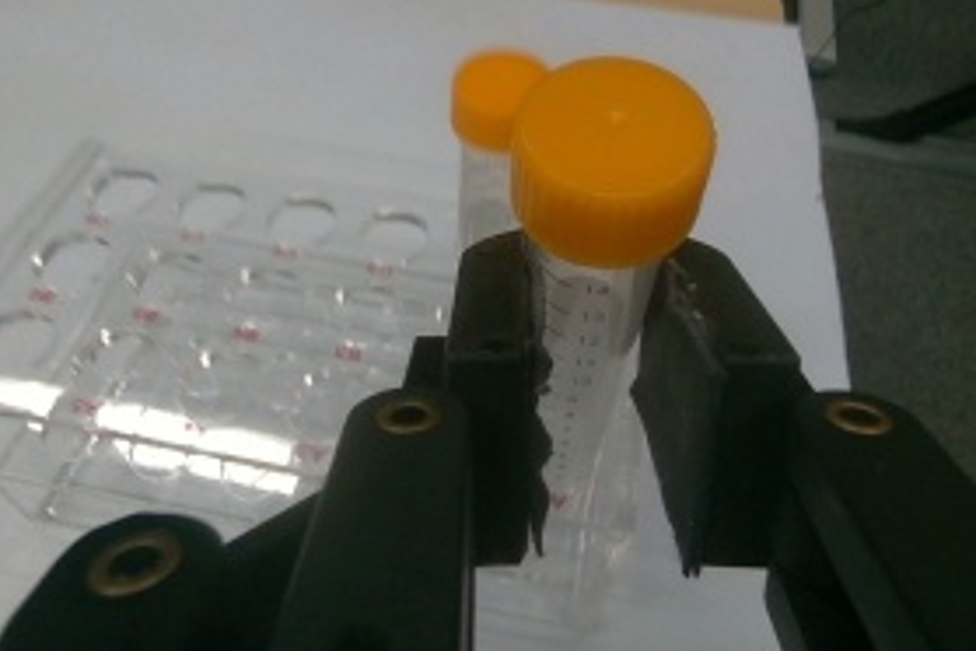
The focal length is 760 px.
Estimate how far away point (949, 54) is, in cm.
147.6
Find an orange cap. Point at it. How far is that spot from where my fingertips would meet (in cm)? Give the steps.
Where the fingertips would meet: at (573, 302), depth ≈ 11.2 cm
Orange cap: at (613, 127), depth ≈ 6.7 cm
Forward = object depth - fingertip depth = 6.7 - 11.2 = -4.5 cm
Right of the fingertips ≈ 0.0 cm
Down from the fingertips ≈ -1.8 cm
Straight-line distance = √(forward² + right² + down²) = √((-4.5)² + 0.0² + (-1.8)²) = 4.8 cm
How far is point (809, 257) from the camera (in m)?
0.284
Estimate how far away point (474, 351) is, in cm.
7.5
